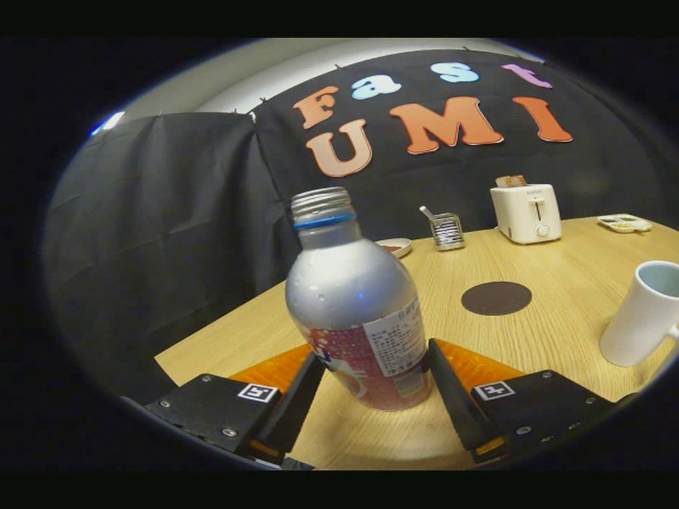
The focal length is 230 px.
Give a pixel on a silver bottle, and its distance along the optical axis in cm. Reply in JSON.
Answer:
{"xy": [356, 305], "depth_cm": 9.8}

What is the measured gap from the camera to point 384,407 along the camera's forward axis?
13.8 centimetres

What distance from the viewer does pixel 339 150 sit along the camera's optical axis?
39.58 inches

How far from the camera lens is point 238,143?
1.098 meters

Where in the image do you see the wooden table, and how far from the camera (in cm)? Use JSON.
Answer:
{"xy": [547, 332], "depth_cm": 15.8}

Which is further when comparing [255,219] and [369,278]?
[255,219]

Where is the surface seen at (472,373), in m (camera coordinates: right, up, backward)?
(0.063, -0.067, -0.085)

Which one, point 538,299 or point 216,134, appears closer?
point 538,299

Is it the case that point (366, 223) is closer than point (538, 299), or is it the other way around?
point (538, 299)

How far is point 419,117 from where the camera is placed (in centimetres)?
74.2

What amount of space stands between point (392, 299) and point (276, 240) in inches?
47.25

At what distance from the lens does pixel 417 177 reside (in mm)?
866

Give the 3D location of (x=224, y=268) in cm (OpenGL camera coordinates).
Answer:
(-56.0, -7.0, -102.6)

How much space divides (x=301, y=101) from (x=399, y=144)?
2.120 feet

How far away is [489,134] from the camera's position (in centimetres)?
61.4

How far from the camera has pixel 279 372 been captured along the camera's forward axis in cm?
10.3

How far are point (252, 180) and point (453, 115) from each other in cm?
104.4

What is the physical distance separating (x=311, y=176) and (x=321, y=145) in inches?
7.84

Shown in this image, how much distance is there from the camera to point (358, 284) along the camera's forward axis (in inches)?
3.94
